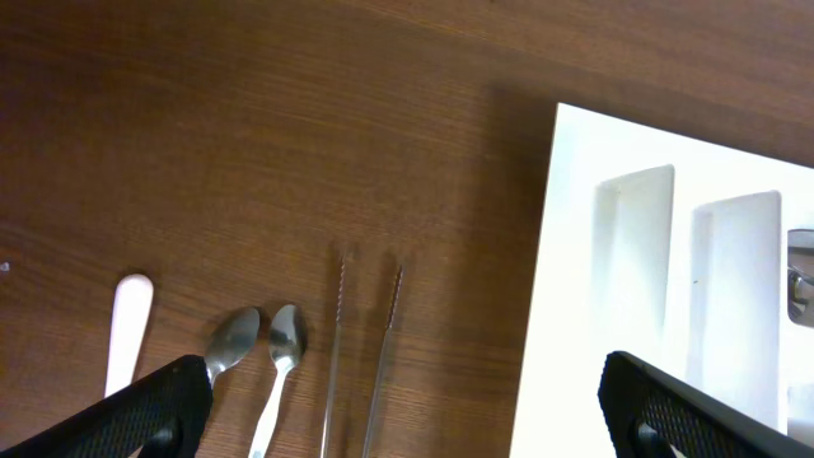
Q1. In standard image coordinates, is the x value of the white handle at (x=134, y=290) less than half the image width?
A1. yes

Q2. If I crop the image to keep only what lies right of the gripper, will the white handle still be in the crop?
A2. no

